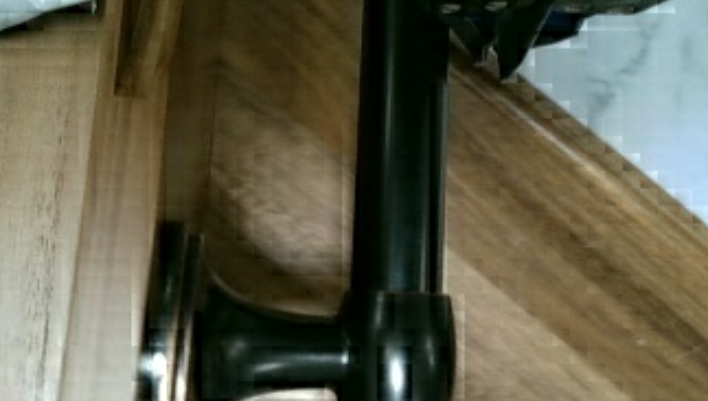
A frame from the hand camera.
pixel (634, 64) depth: 24.9 cm
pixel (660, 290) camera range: 22.9 cm
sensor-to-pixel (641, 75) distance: 24.9 cm
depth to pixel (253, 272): 21.2 cm
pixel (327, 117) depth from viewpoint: 22.2 cm
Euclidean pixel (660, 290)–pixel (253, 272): 13.6 cm
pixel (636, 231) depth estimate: 23.1 cm
